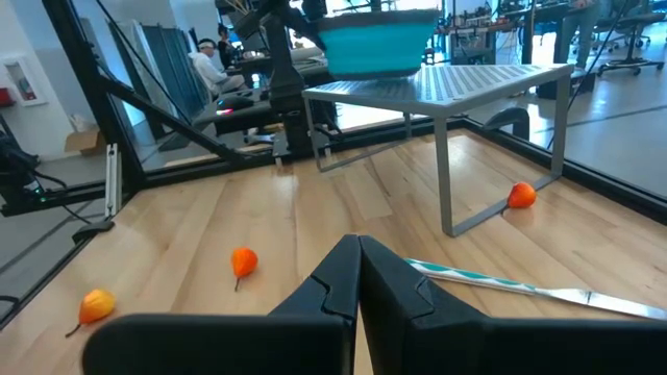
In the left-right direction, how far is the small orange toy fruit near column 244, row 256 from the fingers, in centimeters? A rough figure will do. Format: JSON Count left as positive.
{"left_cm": 11}

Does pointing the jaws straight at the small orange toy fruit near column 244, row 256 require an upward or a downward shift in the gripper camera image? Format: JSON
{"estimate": "down"}

